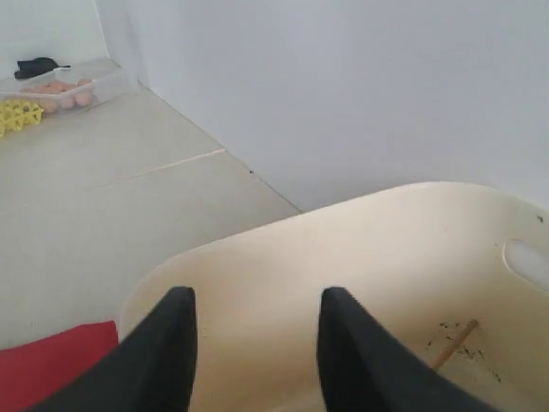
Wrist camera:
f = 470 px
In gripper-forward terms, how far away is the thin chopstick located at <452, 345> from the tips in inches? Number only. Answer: 7.4
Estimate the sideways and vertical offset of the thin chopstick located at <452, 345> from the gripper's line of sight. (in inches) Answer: 5.8 right; 6.2 down
